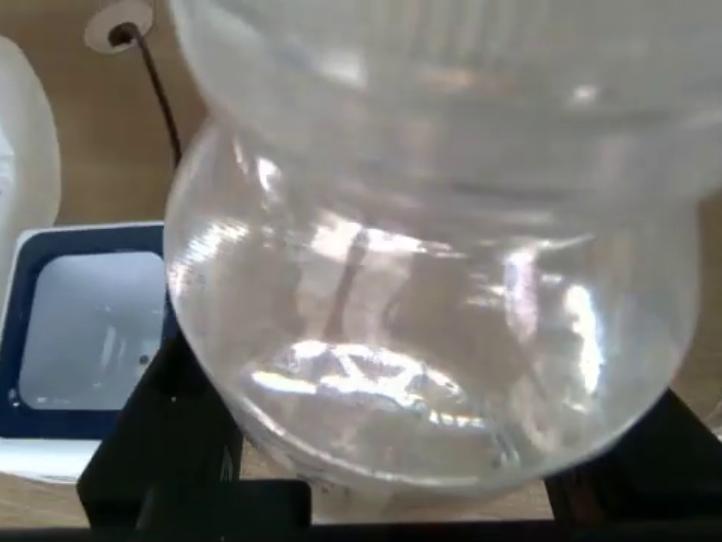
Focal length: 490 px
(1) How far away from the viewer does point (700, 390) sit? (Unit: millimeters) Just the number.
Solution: 232
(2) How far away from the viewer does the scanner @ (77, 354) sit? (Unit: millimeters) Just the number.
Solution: 200
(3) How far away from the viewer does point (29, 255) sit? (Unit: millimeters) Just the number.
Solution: 215
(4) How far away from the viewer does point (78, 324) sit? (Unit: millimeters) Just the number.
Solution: 205
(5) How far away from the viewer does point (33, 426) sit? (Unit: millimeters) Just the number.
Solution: 188
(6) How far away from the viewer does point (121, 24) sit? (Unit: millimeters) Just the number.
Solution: 388
